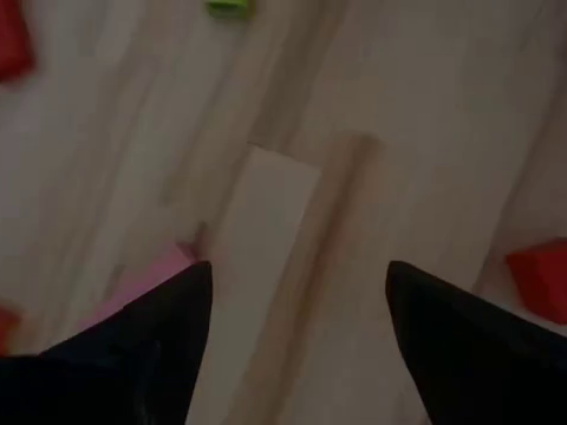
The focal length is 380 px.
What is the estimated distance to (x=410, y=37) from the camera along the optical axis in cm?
20.7

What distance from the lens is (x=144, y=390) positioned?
0.061m

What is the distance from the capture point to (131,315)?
7.2 centimetres

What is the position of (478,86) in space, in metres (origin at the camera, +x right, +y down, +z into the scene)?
(0.100, -0.065, 0.200)

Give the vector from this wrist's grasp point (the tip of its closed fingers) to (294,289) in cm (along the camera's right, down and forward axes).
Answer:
(0.0, 2.1, 9.6)

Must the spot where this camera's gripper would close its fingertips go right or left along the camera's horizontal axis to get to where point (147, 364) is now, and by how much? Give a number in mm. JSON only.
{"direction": "left", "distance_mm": 28}

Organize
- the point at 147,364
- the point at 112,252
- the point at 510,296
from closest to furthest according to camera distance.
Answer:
the point at 147,364
the point at 510,296
the point at 112,252

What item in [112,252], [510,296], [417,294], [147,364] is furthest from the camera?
[112,252]

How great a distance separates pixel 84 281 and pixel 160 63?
13.9 centimetres

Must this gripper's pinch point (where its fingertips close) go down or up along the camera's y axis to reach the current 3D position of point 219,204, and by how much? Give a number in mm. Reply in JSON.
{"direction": "up", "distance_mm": 24}

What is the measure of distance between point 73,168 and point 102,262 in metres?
0.062

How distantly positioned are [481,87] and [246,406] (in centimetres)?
20.9

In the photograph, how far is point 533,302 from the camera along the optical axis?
181mm

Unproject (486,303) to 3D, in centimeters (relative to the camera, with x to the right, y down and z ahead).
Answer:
(4.2, 1.9, 8.0)

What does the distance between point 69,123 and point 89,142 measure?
19 millimetres

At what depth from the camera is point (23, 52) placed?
0.758ft

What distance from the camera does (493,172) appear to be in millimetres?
196

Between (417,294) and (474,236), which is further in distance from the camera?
(474,236)

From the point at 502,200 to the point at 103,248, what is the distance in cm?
22.1

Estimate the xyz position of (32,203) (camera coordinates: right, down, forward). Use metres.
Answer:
(-0.158, -0.006, 0.233)

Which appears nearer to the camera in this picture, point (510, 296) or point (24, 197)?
point (510, 296)

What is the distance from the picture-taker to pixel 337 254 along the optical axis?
0.204m

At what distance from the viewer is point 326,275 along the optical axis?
204 mm

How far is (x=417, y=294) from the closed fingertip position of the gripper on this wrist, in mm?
32

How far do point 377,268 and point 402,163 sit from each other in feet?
0.185

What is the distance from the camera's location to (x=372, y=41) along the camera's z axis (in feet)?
0.688
